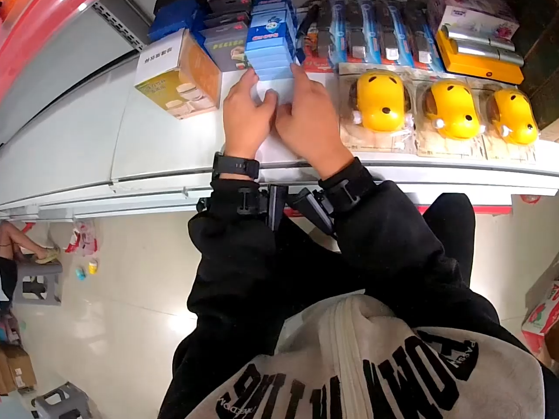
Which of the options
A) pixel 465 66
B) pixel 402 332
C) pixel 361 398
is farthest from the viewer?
pixel 465 66

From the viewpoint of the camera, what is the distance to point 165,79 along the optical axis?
1.055 feet

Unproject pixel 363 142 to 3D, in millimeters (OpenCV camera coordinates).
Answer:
(119, -97, 362)

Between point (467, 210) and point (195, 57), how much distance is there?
2.342 ft

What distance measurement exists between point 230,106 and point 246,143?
0.209 ft

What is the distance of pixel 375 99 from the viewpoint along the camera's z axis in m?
0.31

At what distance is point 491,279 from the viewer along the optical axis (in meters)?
0.82

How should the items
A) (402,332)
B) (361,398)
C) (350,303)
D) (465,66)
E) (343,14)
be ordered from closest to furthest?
(361,398) < (402,332) < (350,303) < (465,66) < (343,14)

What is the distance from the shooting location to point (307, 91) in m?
0.33

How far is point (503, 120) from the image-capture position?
0.908 ft

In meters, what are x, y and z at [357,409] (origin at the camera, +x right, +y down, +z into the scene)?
(0.057, 0.152, 0.155)

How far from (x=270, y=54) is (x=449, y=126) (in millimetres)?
264

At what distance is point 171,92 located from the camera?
0.35 metres

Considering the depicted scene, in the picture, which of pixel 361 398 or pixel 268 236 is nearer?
pixel 361 398

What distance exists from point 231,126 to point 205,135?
0.297ft

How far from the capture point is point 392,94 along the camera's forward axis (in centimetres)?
30.2

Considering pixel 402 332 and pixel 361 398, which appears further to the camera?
pixel 402 332

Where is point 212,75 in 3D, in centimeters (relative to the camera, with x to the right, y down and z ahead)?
(-11.5, -22.5, 40.1)

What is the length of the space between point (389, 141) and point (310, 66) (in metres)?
0.18

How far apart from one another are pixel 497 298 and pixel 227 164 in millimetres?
1183

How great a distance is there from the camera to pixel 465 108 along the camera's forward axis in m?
0.28

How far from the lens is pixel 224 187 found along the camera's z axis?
35.4 cm

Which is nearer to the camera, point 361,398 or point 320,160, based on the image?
point 361,398
